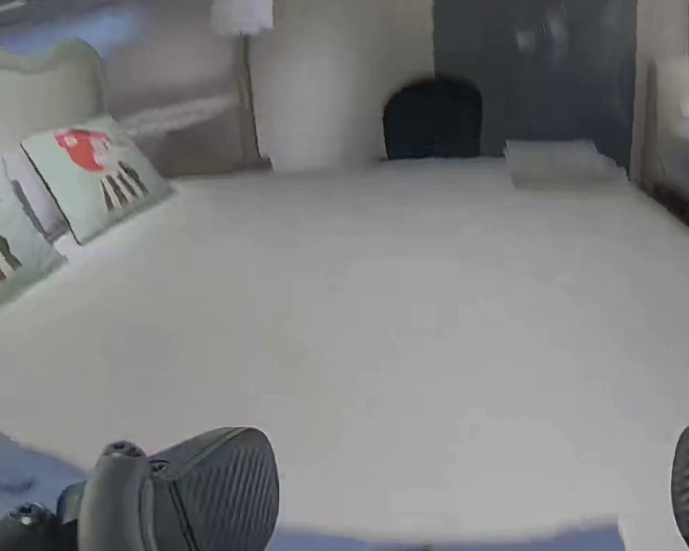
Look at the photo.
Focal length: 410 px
the surface at (327, 29) ↔ the surface at (153, 127) distance ... 1.34 meters
depth to the surface at (451, 115) ... 1.75 meters
the surface at (615, 71) z distance from camera ... 2.10 meters
distance the surface at (451, 115) to the surface at (489, 115) ... 0.95 meters
